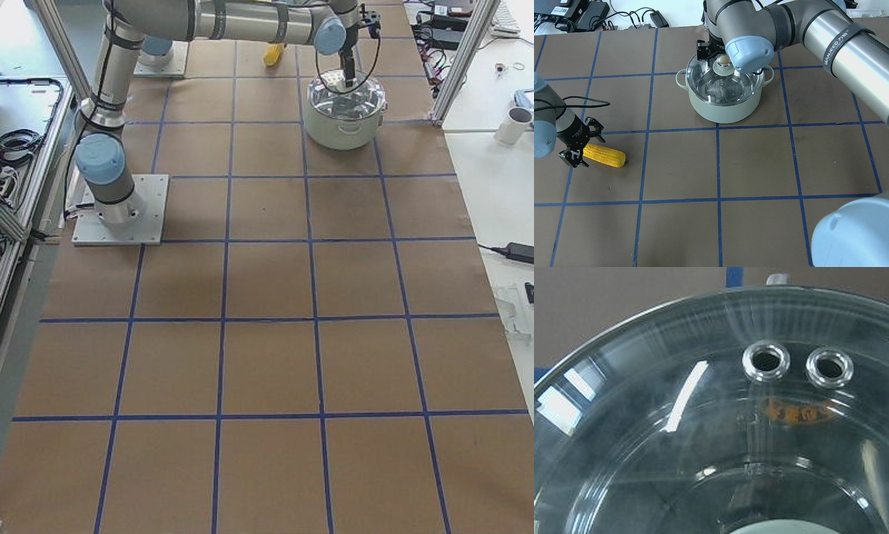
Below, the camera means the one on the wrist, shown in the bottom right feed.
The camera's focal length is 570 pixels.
Report the depth value at pixel (844, 273). Use mm.
Answer:
351 millimeters
Which one is farther, camera-wise: pixel (767, 279) or pixel (578, 414)?
Answer:
pixel (767, 279)
What is the depth value of pixel (587, 351)? Use mm.
Answer:
212 millimeters
How much distance separates the camera from pixel (780, 326)? Use mm.
Answer:
215 millimeters
Straight-line distance, pixel (882, 271) to pixel (780, 326)? Use mm.
Answer:
164 millimeters
Pixel (587, 351) and pixel (844, 273): distance? Use mm.
Answer:
197 millimeters
What's the camera depth reading for pixel (714, 301)? Use mm.
Answer:
212 millimeters
Tell me how far into the scene pixel (882, 271) sits, measured from the camera. Use mm.
Answer:
350 millimeters
